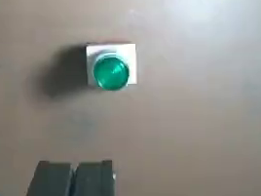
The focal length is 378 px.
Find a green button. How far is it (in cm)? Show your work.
Position in the image: (110, 70)
Edges: (93, 72), (128, 72)
Span in pixels = 128 - 93 = 35 px
Actual span ≈ 2.4 cm
Depth = focal length · actual span / span in pixels = 378 · 2.4 / 35 = 25.9 cm
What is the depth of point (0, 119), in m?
0.341
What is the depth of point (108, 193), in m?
0.123
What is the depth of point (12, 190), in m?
0.353
